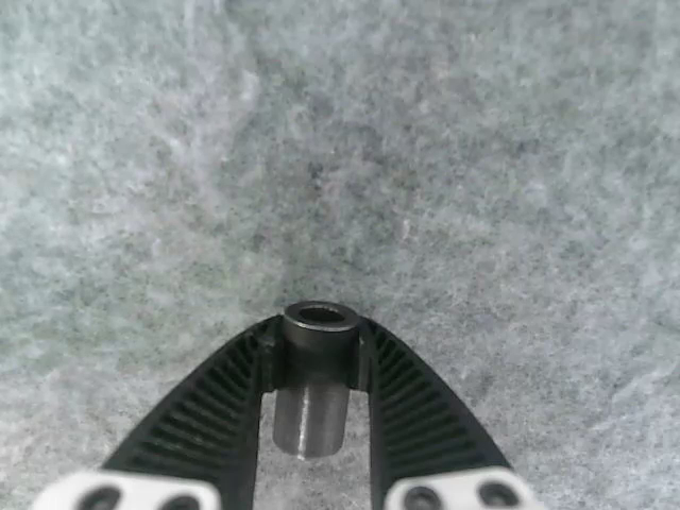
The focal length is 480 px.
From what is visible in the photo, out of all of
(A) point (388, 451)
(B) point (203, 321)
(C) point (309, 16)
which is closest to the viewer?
(A) point (388, 451)

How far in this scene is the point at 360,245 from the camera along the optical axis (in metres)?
0.121

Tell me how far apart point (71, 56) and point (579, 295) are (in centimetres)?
13.6

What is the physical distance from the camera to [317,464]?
0.140m

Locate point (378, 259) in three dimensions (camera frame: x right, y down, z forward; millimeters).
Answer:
(7, 1, 122)

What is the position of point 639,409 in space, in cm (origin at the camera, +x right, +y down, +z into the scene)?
(8.1, 4.3, 13.5)

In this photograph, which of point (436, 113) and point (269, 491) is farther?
point (269, 491)

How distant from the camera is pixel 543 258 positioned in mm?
123

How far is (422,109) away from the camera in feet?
0.366

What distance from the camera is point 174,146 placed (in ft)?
0.377

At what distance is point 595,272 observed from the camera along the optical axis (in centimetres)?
12.3

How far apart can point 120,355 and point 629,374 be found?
5.46 inches

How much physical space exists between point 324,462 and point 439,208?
81 millimetres

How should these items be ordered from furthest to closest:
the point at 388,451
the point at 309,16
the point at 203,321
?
the point at 203,321, the point at 309,16, the point at 388,451

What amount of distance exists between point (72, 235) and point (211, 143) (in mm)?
44

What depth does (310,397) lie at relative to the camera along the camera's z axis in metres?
0.113

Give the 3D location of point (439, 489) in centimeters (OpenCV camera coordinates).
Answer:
(1.4, 3.7, 7.5)

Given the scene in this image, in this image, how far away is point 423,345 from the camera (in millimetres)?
129

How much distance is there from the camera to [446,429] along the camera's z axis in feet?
0.291

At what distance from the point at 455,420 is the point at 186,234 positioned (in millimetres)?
77

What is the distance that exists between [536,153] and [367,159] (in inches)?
1.59

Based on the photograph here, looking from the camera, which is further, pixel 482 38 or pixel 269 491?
pixel 269 491

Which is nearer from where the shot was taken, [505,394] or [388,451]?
[388,451]
